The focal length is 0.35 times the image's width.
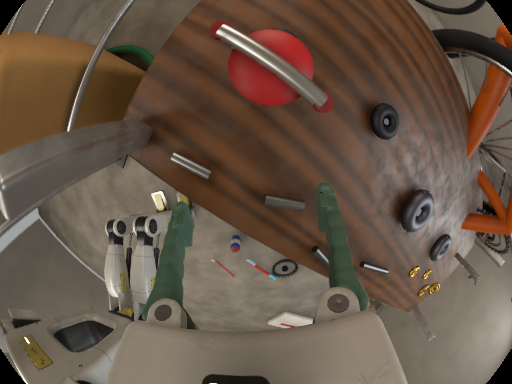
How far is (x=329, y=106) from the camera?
0.152 metres

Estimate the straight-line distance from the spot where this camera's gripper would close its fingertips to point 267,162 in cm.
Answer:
14.0

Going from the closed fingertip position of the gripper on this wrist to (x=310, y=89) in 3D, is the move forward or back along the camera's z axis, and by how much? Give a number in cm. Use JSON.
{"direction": "back", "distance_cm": 3.3}

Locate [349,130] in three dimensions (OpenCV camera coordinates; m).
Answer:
(0.164, -0.108, 0.275)

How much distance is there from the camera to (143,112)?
257 mm

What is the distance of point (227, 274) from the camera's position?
149.6cm

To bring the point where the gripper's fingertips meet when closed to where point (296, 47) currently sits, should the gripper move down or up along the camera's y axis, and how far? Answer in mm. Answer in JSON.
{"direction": "up", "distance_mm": 157}

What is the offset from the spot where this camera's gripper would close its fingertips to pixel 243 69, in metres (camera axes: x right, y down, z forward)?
(-0.008, -0.132, -0.030)

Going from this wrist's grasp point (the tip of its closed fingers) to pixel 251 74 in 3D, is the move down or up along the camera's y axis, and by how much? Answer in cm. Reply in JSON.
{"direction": "up", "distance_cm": 12.6}

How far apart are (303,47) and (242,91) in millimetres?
81

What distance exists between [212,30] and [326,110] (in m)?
0.137

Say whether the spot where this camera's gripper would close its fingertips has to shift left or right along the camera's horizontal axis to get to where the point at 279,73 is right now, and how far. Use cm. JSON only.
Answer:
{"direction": "right", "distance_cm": 2.5}

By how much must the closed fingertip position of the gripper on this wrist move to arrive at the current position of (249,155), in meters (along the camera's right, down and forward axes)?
(-0.007, -0.074, 0.118)

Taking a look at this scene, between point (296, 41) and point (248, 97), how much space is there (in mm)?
80

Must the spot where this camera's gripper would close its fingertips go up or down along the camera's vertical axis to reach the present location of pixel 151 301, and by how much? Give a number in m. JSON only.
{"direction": "down", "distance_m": 0.042}

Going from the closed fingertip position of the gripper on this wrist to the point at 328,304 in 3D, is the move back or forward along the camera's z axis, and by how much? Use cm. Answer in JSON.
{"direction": "back", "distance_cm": 11.8}

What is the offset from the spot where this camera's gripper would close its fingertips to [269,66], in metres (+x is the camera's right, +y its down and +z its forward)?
(0.016, -0.129, -0.039)

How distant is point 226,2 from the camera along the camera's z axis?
180mm

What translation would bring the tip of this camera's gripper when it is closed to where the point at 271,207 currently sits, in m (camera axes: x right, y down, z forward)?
(0.032, 0.015, 0.158)

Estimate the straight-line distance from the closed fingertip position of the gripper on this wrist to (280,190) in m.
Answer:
0.153
